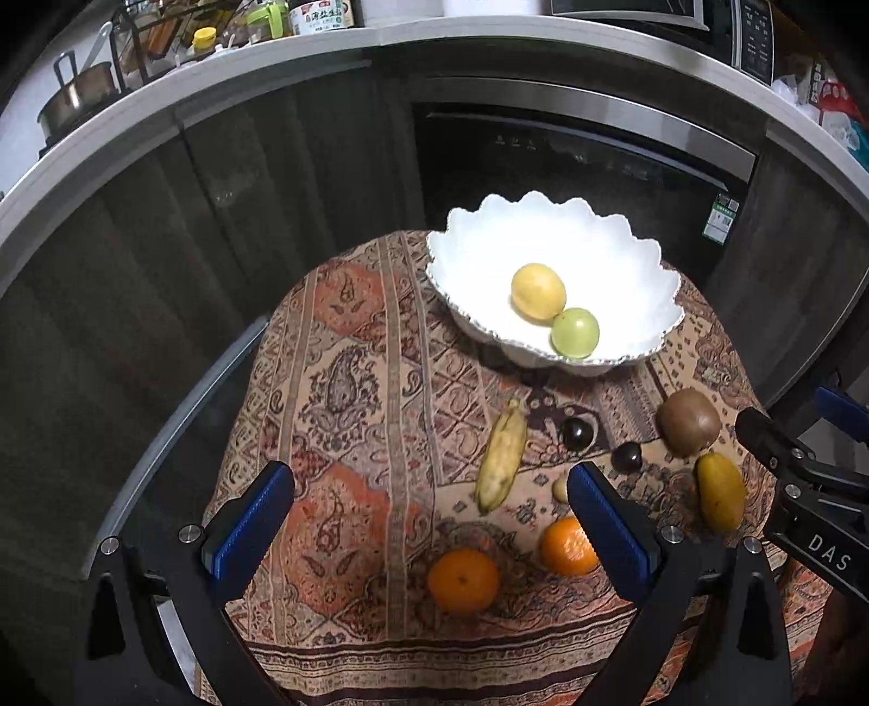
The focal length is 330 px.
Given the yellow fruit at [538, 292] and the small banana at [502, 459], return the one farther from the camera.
yellow fruit

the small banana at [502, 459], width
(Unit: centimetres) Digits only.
3

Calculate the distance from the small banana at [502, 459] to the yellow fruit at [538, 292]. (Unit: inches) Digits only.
7

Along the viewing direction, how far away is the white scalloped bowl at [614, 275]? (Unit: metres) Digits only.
0.36

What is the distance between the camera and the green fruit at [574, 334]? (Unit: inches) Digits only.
11

